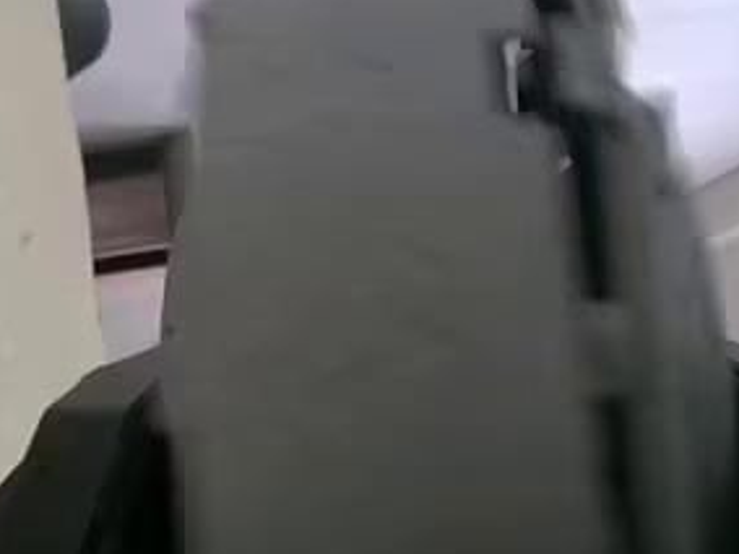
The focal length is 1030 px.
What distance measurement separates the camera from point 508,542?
6.9cm

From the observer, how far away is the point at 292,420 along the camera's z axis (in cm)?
7.3

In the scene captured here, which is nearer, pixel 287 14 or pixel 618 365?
pixel 618 365

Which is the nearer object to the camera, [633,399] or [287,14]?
[633,399]

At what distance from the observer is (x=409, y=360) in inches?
2.92

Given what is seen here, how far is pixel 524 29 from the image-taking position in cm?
8.6

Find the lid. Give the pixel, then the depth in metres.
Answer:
[628,407], 0.073 metres

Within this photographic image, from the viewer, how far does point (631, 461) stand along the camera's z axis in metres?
0.072

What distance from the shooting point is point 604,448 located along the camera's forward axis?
0.236ft

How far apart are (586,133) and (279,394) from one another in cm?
3.1

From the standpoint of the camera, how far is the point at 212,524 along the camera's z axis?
7.2 cm

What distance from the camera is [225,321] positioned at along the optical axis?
0.251 ft

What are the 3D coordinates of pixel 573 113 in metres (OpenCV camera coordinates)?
(0.016, -0.013, 0.082)

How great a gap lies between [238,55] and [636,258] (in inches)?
1.56

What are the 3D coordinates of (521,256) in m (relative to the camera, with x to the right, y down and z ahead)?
(0.011, -0.002, 0.077)

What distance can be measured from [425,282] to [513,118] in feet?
0.054

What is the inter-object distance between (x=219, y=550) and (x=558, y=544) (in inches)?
0.91
